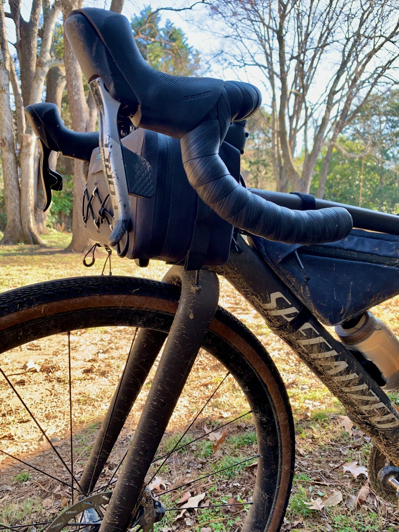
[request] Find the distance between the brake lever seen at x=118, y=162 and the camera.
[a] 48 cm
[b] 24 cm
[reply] a
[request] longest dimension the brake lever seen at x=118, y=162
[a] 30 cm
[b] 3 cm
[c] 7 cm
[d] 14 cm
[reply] d
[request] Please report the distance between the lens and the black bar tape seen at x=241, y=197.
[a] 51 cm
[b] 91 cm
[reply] a
